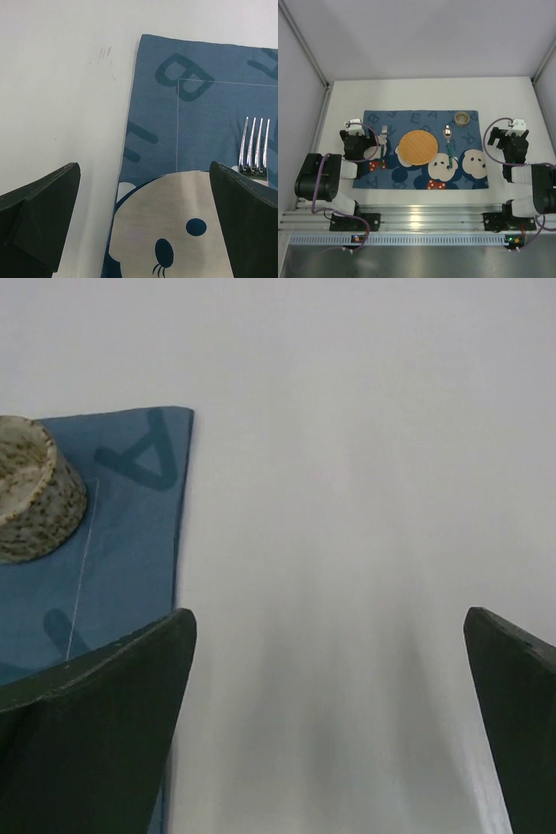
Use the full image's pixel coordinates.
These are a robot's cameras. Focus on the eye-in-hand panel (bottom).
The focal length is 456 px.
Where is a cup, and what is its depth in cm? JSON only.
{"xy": [12, 486], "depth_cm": 25.5}
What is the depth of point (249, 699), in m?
0.202
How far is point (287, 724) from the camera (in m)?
0.197
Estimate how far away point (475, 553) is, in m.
0.232
